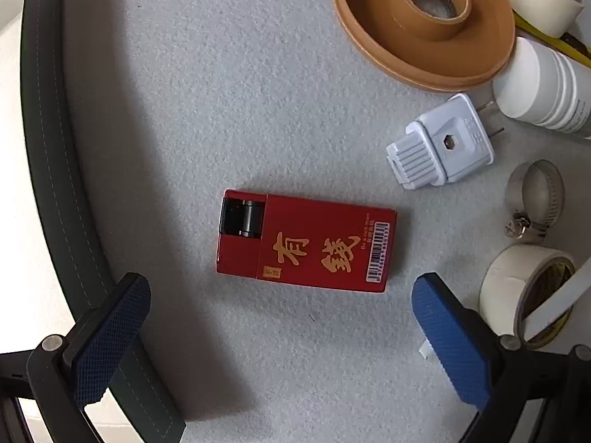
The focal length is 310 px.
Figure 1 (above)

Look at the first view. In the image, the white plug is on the right.
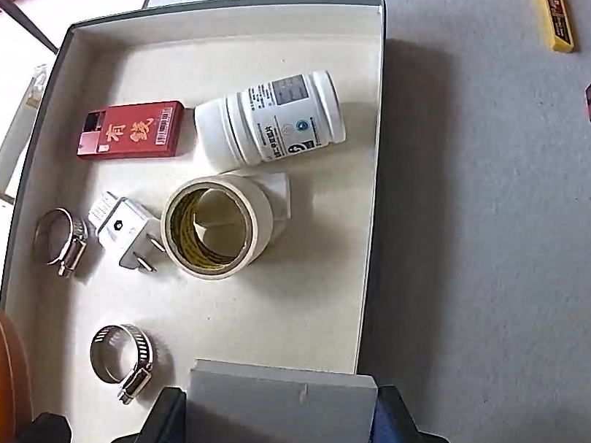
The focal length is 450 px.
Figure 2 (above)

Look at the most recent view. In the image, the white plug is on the left.
